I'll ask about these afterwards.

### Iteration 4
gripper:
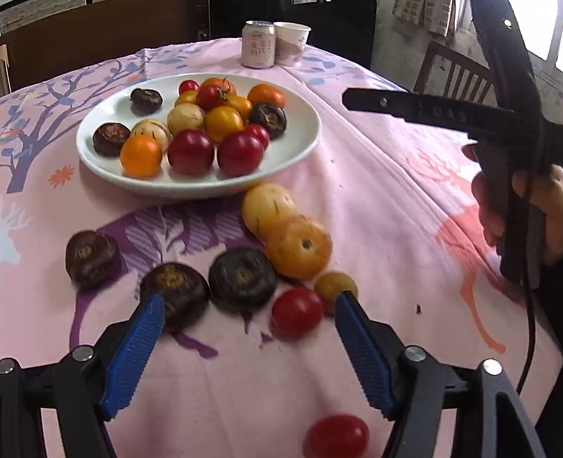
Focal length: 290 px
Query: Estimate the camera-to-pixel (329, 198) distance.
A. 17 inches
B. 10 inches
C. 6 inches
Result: B
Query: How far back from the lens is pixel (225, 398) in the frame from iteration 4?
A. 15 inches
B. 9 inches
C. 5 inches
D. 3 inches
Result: C
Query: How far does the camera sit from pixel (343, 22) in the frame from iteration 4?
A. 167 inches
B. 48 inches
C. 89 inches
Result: B

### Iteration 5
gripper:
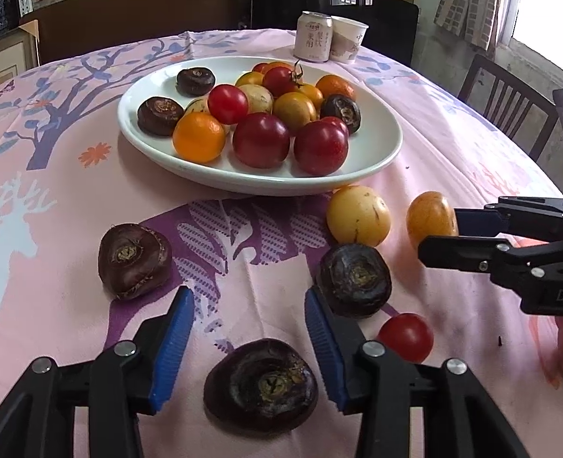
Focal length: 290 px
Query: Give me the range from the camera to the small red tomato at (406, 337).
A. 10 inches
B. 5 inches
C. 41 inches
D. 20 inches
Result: B
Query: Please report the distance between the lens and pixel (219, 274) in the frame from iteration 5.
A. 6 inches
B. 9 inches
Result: A
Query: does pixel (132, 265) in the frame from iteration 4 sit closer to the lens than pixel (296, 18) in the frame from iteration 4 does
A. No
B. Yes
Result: B
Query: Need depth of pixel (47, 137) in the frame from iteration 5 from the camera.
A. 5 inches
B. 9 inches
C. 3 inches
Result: B
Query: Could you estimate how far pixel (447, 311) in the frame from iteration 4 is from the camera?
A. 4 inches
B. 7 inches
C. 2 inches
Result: B
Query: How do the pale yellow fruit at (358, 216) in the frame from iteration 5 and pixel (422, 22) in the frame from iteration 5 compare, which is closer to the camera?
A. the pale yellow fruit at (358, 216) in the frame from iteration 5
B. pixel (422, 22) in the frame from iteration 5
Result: A
